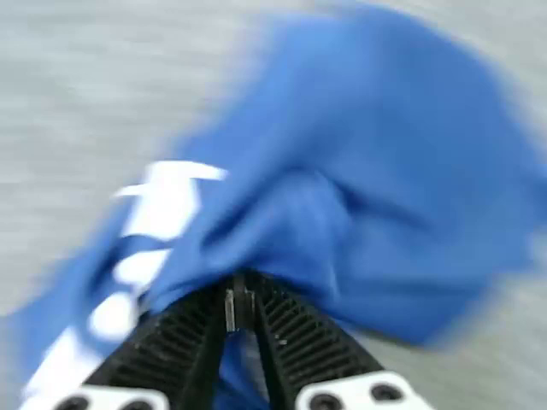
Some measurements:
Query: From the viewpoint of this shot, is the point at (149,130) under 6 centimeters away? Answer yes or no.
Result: no
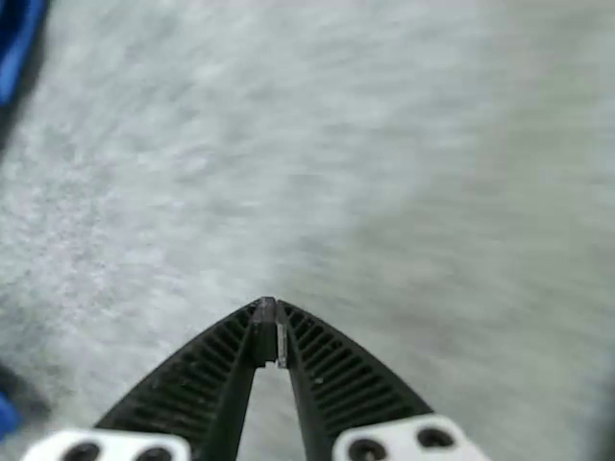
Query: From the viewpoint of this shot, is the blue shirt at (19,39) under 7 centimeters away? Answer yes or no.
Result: no
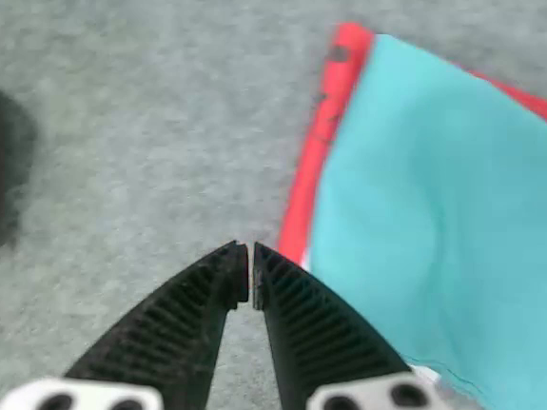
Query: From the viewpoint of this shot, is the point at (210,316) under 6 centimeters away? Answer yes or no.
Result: no
